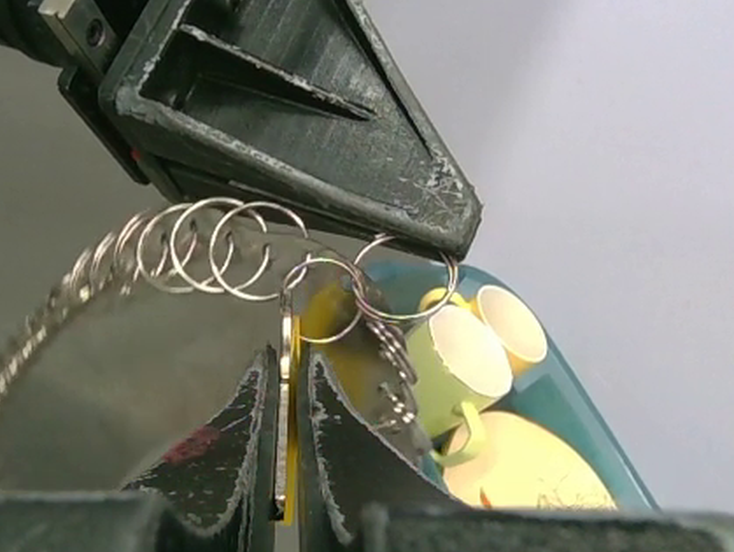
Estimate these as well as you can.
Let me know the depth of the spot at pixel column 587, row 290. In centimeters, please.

roughly 73.3 centimeters

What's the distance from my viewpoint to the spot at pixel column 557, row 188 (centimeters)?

roughly 74.5 centimeters

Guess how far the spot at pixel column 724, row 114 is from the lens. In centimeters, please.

roughly 63.9 centimeters

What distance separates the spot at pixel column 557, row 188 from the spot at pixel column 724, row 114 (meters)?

roughly 0.167 meters

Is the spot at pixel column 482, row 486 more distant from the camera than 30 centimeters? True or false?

true

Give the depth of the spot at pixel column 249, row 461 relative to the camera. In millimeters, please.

roughly 89 millimeters

